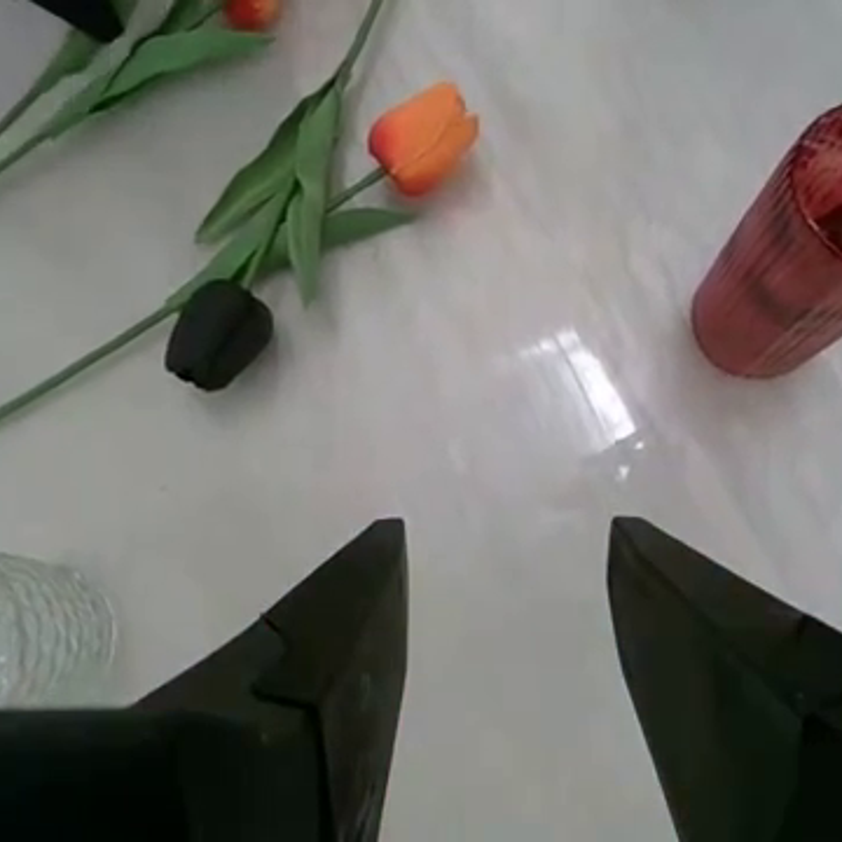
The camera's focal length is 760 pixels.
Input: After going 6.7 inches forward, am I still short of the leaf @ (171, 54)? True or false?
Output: True.
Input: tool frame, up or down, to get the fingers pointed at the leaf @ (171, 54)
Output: Shift up.
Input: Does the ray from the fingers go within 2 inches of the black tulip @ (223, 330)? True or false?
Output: False.
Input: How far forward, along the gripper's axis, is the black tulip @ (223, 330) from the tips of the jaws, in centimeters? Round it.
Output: Something like 19 centimeters.
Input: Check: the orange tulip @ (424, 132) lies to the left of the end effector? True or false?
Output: True.
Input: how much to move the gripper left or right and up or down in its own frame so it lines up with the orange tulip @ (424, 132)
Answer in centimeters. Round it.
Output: You'd move 2 centimeters left and 6 centimeters up.
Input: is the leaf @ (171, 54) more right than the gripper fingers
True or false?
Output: False.
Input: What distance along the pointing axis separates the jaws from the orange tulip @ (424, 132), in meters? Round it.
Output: Close to 0.23 meters.
